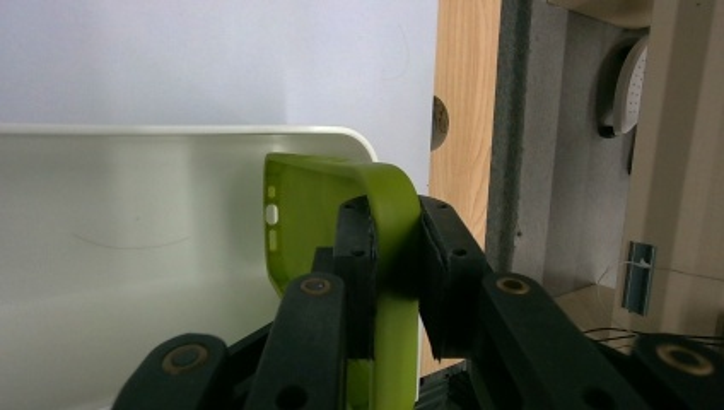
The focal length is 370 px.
Give an estimate of the distance between the surface at x=205, y=221 and the surface at x=670, y=181. -> Roughly 124.7 centimetres.
Depth check: which is nearer the camera, the surface at x=670, y=181 or the surface at x=46, y=113? -> The surface at x=46, y=113.
If I'm looking through this camera, how far away is the surface at x=205, y=221? -> Roughly 22.2 centimetres.
What's farther from the viewpoint: the surface at x=217, y=327 or the surface at x=137, y=31? -> The surface at x=217, y=327.
Is the surface at x=164, y=48 set back farther from the camera than the surface at x=622, y=199? -> No.
What distance is there between the surface at x=137, y=31 and the surface at x=622, y=199? -> Roughly 205.9 centimetres.
Measure the straight-line distance from the surface at x=164, y=48 to the surface at x=217, y=327. -> Roughly 16.4 centimetres.
